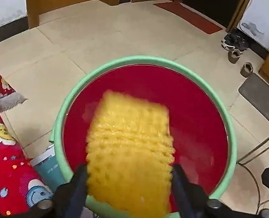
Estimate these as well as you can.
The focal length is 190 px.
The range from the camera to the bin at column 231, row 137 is 23.0 cm.
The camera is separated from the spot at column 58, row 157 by 19.0 cm.
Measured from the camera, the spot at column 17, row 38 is 117.8 cm away.
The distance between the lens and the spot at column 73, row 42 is 122.7 cm.
